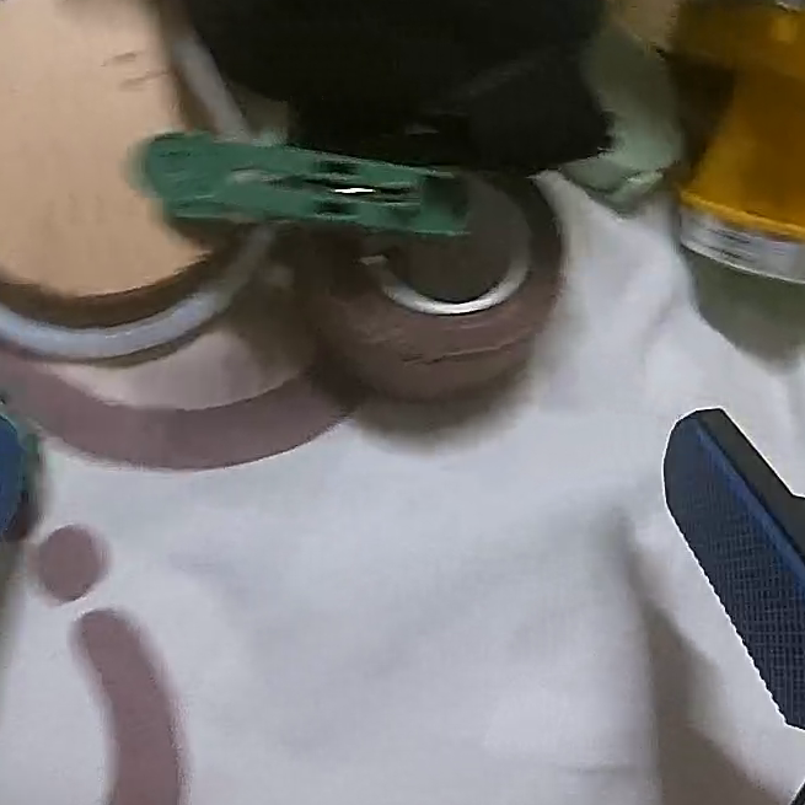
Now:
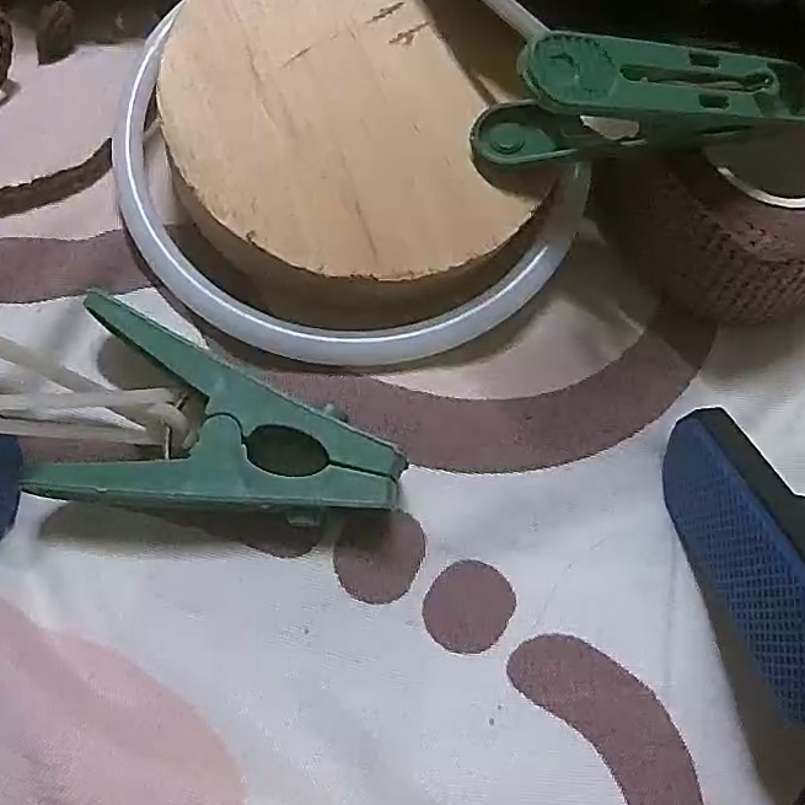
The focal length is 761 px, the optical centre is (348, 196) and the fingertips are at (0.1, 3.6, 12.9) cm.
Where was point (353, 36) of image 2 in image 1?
[93, 74]
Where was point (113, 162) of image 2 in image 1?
out of view
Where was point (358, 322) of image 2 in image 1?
[46, 316]
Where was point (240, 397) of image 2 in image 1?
out of view
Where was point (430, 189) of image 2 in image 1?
[112, 223]
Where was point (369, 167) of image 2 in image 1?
[67, 193]
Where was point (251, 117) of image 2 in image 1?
out of view
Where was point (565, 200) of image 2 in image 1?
[248, 251]
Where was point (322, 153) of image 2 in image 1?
[35, 173]
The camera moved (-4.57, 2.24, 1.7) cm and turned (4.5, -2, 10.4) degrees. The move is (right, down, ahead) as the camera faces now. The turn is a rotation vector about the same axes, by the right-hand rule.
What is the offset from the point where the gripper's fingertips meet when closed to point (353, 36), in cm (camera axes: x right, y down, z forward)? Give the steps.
Match in image 1: (93, 74)
Lens distortion: small
Corrected for the turn = (93, 74) rotated by (-4.5, 2, -10.4) degrees = (112, 180)
Parallax in x = 112 - 353 = -241 px
Pixels from centre = 112 - 348 = -236 px
Depth = (focal length * move right - pixels from centre * move ahead) / parallax = (761 * (-4.57) - (-236) * 1.7) / (-241) = (-3477.77 - (-401.2)) / (-241) = -3076.57 / (-241) = 12.8 cm
Right of the camera = (x - centre x) * depth / focal length = (353 - 348) * 12.8 / 761 = 0.1 cm
Down from the camera = (y - centre y) * depth / focal length = (36 - 196) * 12.8 / 761 = -2.7 cm
From the fingertips = (right, down, depth) - fingertips = (0.1, -2.7, 12.8) - (0.1, 3.6, 12.9) = (0.0, -6.3, -0.1) cm
Would the fingertips close on that exact spot? no
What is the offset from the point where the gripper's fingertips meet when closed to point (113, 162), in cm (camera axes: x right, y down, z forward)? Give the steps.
Match in image 1: out of view, so can't triangulate
Depth by eye ~ 12.1 cm
Right of the camera ~ -3.9 cm
Down from the camera ~ -0.6 cm
From the fingertips = (right, down, depth) - fingertips = (-3.9, -0.6, 12.1) - (0.1, 3.6, 12.9) = (-4.0, -4.2, -0.8) cm
Would the fingertips close on that exact spot? no
